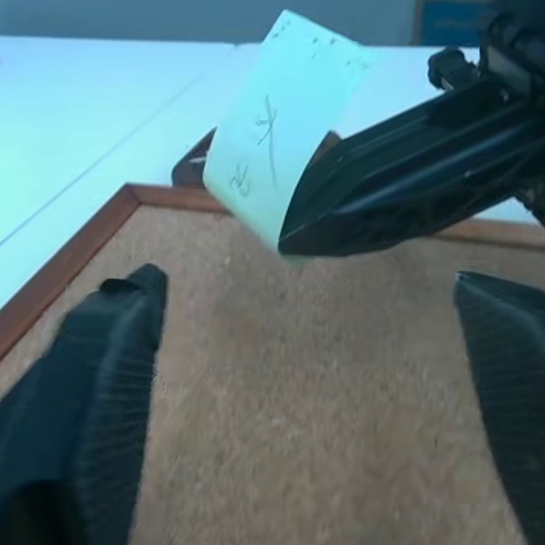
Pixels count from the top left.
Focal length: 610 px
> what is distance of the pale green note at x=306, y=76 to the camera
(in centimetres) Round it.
Around 16 cm.
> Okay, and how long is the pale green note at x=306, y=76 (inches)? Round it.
Around 2 in.
